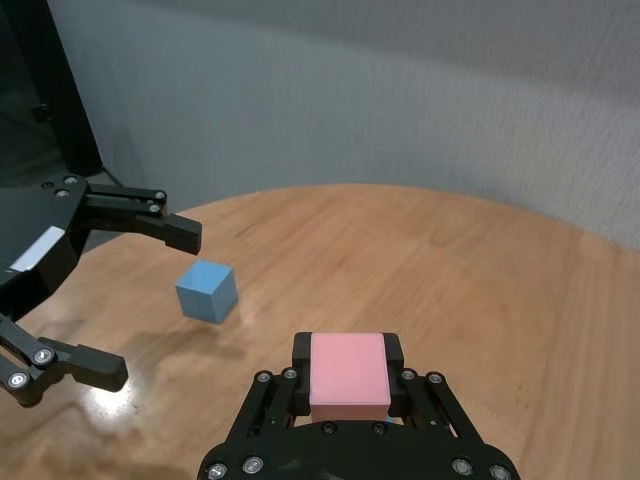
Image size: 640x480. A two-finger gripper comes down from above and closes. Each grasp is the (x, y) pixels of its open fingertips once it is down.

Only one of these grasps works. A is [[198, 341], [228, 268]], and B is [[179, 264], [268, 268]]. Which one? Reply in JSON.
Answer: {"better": "A", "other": "misses"}

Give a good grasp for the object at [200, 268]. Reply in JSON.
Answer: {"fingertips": [[199, 336], [246, 276]]}

